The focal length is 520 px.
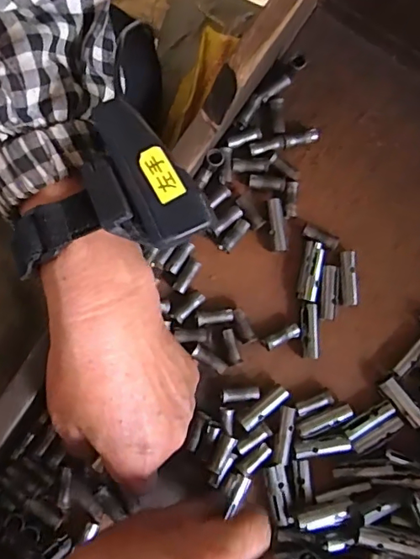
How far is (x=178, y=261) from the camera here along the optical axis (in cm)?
34.4

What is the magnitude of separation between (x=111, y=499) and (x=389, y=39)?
371 mm

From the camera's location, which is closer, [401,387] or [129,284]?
[129,284]

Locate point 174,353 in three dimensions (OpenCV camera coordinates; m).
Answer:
(-0.021, 0.040, 0.278)

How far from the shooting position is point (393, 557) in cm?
32.7

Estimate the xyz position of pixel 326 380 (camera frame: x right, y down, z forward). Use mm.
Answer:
(76, 68, 357)

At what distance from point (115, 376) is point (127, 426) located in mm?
28

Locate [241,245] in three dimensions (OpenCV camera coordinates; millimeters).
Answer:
(20, -24, 361)

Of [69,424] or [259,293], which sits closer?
[69,424]

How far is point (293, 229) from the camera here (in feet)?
1.202

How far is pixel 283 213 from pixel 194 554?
220 mm

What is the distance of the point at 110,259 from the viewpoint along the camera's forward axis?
24.5 centimetres

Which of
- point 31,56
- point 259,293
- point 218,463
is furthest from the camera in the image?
point 259,293

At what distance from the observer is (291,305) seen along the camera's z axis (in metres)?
0.358

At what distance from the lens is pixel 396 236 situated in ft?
1.235

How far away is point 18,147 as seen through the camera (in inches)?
9.17

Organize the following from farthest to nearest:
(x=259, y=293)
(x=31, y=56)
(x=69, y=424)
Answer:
(x=259, y=293), (x=69, y=424), (x=31, y=56)

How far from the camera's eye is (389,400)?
35.3cm

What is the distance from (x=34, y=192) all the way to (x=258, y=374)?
0.637 feet

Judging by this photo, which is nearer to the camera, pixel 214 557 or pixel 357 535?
pixel 214 557

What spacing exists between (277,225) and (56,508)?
23.5cm

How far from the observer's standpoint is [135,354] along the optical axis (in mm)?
251

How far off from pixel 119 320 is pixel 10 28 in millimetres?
147
